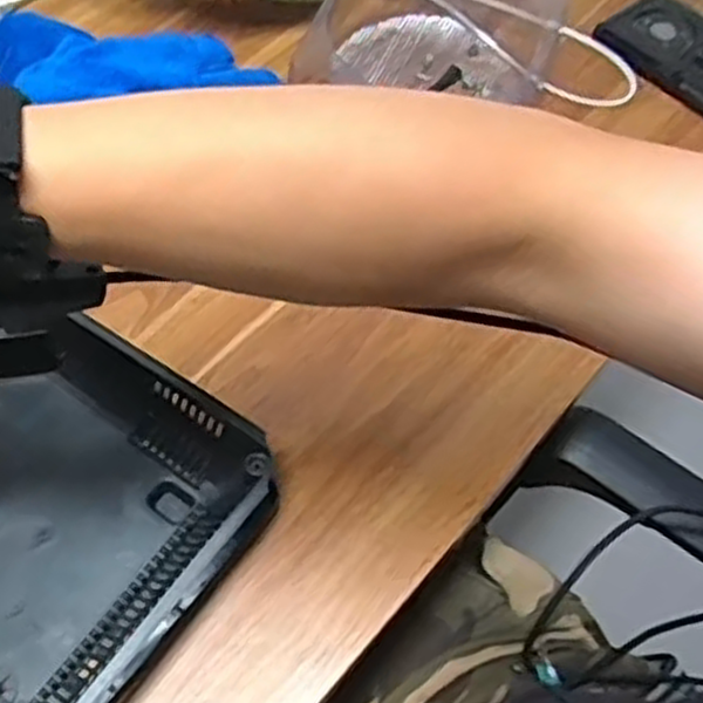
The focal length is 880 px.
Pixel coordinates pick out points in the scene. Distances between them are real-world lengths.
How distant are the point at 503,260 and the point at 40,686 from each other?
0.957ft

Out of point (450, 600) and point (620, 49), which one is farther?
point (620, 49)

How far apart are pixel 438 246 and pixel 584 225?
0.045m

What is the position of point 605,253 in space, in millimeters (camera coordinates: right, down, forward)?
(78, -30, 295)

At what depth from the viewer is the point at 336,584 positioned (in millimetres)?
466

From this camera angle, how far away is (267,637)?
1.467 ft

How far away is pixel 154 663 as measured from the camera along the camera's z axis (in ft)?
1.425

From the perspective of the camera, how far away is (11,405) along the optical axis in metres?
0.479

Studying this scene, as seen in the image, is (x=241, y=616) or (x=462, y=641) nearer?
(x=241, y=616)

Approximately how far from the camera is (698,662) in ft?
2.254

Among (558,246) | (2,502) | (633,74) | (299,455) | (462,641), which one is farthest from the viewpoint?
(633,74)

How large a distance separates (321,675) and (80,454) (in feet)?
0.574

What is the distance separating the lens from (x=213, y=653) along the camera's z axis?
0.440 m

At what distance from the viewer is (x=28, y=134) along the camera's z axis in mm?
269

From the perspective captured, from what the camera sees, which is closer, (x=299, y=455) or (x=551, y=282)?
(x=551, y=282)

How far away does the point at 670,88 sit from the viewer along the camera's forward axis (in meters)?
0.701

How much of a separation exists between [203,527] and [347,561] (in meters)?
0.080

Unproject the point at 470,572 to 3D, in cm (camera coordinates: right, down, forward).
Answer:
(8.2, 16.0, 65.0)

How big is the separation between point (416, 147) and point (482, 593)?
17.06 inches

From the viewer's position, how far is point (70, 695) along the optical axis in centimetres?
40.6

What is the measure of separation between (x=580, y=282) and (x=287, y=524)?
0.241m

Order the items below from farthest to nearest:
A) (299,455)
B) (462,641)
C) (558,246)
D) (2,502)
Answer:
(462,641) > (299,455) > (2,502) > (558,246)

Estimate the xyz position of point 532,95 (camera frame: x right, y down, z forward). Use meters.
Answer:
(0.130, -0.190, 0.694)
